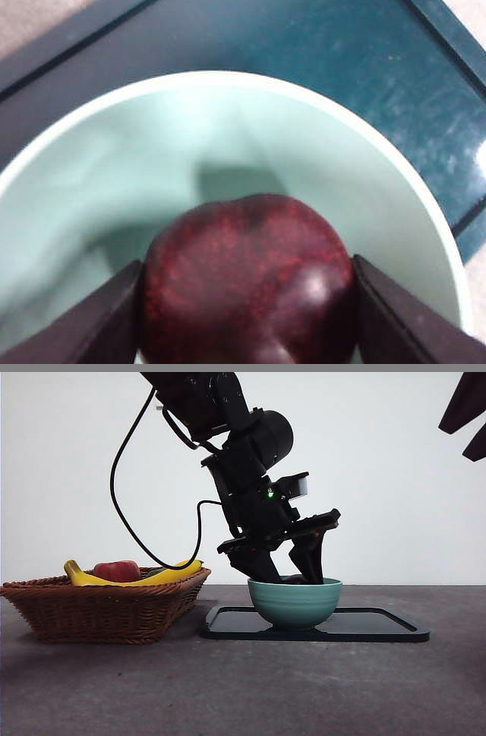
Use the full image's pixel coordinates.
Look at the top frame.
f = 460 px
please estimate depth for pixel (458, 221)
[millimeters] Number only. 183
How far away from the viewer does the plum at (247, 298) sit? [millimeters] Number only. 96
Can you estimate how far the plum at (247, 298) is from pixel (282, 291)? [millimeters] Number only. 7
Camera distance of pixel (389, 99)? [millimeters] Number only. 186
Checking: how far is pixel (266, 12) from my camera right now? [millimeters] Number only. 183
At what distance from the camera does pixel (423, 125) appear? [millimeters] Number only. 187
What's the camera's distance to pixel (10, 259)? [millimeters] Number only. 113
